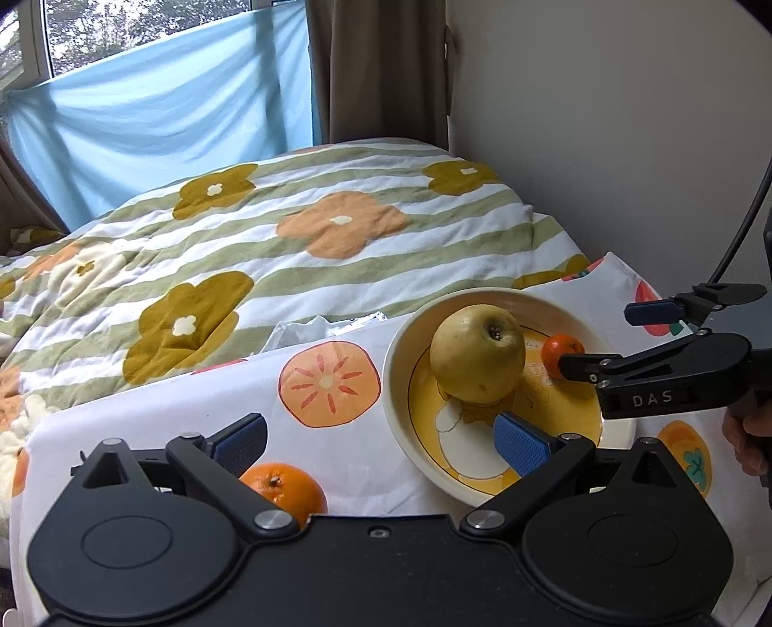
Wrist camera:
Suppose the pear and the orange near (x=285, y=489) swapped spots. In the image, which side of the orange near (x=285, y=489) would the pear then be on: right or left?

Left

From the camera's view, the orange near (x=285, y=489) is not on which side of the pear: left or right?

Right

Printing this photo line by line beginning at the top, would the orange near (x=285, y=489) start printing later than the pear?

Yes

